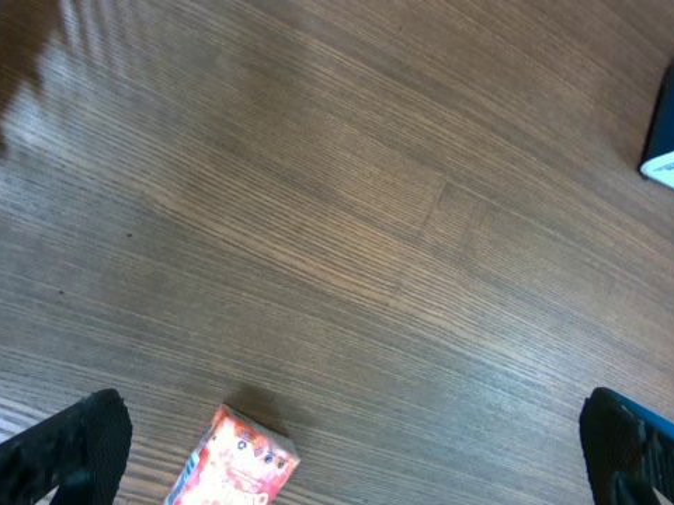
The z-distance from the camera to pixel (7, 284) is 24.3 centimetres.
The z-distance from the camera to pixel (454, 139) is 31.0 centimetres.
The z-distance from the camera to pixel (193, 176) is 26.6 centimetres.
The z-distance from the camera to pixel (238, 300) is 27.4 centimetres.
